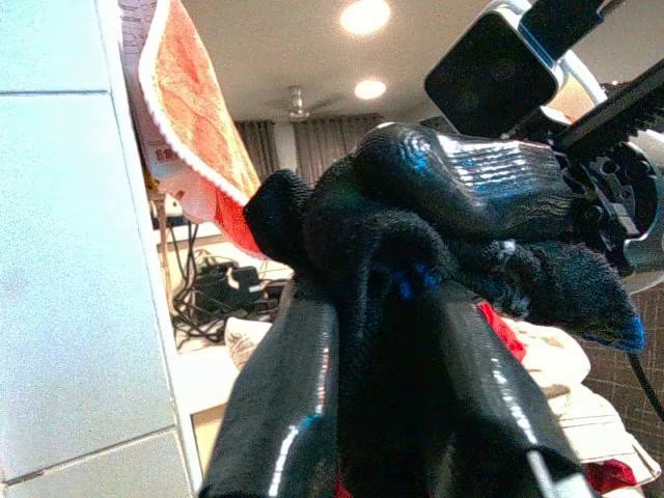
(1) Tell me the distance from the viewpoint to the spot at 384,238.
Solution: The camera sees the spot at 384,238 at a depth of 3.0 inches.
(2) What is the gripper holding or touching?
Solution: A dark piece of fabric
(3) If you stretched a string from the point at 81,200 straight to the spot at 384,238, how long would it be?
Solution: The segment joining the point at 81,200 and the spot at 384,238 has a length of 13.1 inches.
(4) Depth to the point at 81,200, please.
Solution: The z-distance from the camera to the point at 81,200 is 13.0 inches.
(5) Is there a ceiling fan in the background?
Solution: Yes, there is.
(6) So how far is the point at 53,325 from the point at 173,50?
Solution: The point at 53,325 and the point at 173,50 sit about 11.4 inches from each other.
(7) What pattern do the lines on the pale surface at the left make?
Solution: The lines divide the surface into large rectangular tiles.
